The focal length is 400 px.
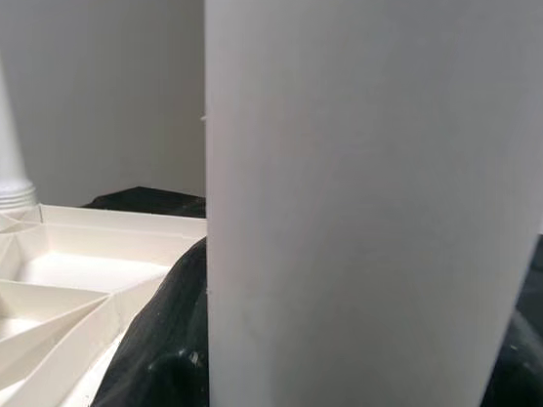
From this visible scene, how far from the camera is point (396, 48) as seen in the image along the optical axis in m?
0.046

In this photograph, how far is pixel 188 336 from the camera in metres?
0.059

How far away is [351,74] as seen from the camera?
0.048 m

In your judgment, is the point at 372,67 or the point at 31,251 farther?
the point at 31,251

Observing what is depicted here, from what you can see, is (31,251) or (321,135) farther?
(31,251)

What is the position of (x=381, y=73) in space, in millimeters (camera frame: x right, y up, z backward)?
(13, 16, -47)

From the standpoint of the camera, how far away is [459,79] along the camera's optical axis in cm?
4.7

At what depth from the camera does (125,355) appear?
0.060 metres

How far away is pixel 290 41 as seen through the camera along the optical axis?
49 mm

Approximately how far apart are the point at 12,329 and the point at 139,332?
290 millimetres

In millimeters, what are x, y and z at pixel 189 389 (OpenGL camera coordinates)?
(-12, -28, -59)

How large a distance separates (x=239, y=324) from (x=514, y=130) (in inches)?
1.80

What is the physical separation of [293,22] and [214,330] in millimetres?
45

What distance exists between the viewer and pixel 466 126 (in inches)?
1.92

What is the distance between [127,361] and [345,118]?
4.7cm

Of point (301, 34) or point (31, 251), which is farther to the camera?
point (31, 251)

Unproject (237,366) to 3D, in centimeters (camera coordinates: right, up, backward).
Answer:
(-0.5, -2.4, -5.9)

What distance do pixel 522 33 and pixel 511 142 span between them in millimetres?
13

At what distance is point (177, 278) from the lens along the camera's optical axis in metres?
0.070

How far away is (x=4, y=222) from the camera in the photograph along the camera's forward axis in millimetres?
420
